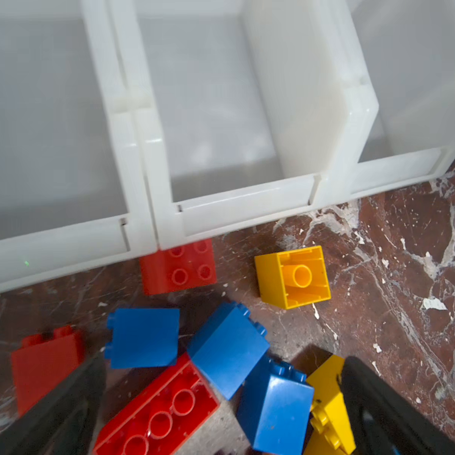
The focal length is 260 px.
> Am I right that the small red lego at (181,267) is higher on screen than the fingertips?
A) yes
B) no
A
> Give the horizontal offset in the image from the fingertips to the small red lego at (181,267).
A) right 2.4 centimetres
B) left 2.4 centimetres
B
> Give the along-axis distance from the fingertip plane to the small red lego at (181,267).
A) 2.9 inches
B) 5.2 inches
A
